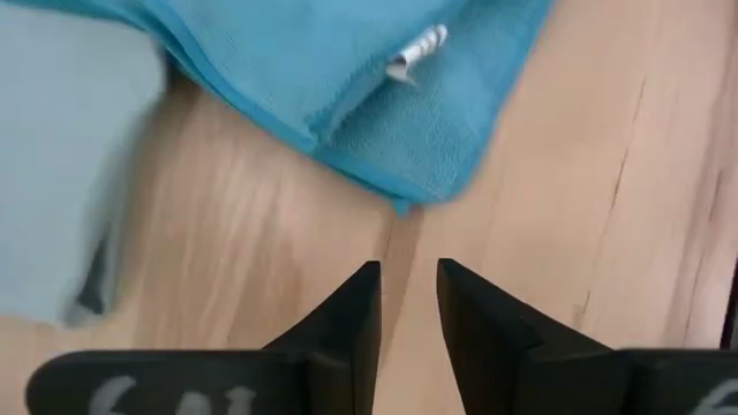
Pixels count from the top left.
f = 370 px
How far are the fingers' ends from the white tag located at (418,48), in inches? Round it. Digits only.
3
